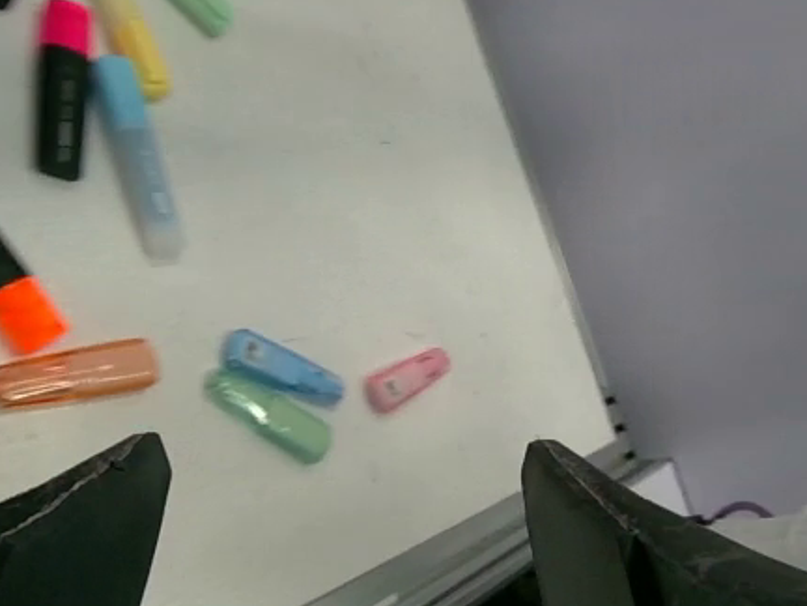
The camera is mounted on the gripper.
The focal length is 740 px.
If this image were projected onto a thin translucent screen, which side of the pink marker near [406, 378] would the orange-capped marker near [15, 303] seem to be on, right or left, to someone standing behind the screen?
Right.
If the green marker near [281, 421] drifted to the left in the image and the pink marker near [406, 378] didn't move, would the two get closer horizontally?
No.
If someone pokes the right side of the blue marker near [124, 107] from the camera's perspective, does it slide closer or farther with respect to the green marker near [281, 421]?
Farther.
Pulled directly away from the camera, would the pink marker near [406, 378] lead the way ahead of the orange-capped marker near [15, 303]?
Yes.
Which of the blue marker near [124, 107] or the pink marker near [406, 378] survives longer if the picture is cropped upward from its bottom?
The blue marker.
